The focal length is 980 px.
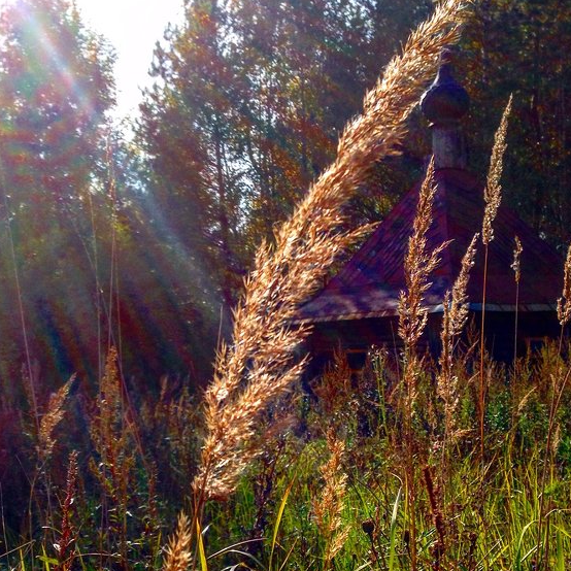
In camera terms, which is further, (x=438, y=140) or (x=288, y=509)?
(x=438, y=140)

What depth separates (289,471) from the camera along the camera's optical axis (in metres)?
4.41

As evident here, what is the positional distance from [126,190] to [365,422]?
18.1 meters

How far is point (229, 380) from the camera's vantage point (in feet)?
4.42

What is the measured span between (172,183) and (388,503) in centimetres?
2315

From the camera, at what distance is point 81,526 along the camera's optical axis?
402cm

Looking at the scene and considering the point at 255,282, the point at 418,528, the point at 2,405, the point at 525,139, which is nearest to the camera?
the point at 255,282

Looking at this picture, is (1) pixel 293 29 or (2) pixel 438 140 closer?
(2) pixel 438 140

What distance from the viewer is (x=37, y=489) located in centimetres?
549

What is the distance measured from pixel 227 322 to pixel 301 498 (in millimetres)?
15065

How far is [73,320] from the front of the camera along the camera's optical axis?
633 inches

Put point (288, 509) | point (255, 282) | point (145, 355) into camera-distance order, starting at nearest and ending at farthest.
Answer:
point (255, 282) < point (288, 509) < point (145, 355)

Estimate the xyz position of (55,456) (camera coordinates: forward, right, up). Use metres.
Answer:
(5.88, -1.38, -1.02)

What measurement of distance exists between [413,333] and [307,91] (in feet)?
82.3

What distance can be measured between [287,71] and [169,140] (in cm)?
374

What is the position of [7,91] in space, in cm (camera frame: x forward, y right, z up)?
(2523, -728, 509)

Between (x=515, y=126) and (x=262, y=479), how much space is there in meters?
22.2

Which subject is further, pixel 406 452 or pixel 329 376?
pixel 329 376

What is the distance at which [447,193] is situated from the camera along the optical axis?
11.7 m

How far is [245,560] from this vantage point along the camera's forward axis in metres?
3.73

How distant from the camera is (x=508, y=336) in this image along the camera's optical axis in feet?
39.5

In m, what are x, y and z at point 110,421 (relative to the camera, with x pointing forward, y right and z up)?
(2.20, -0.39, -0.30)

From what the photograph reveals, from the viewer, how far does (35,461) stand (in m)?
5.49
